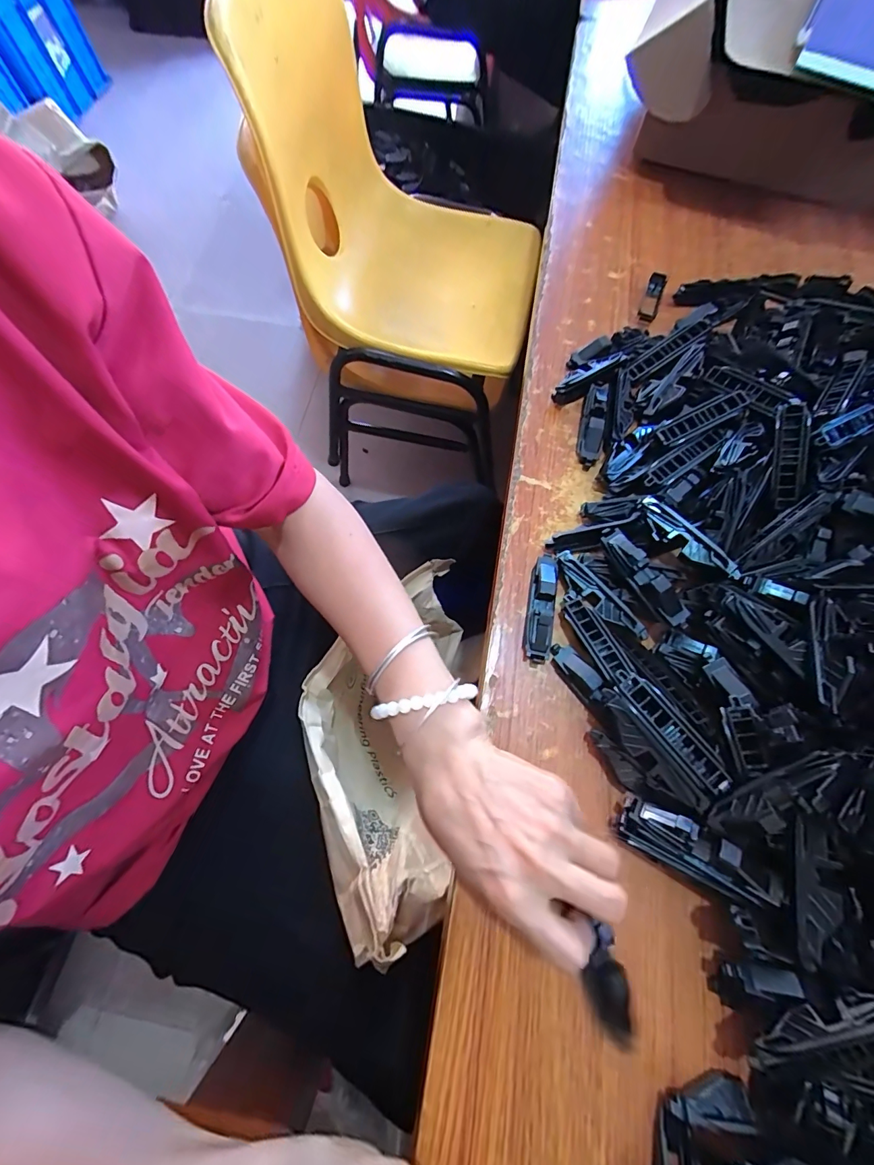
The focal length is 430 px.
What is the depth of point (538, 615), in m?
0.302
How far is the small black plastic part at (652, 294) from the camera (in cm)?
41.7
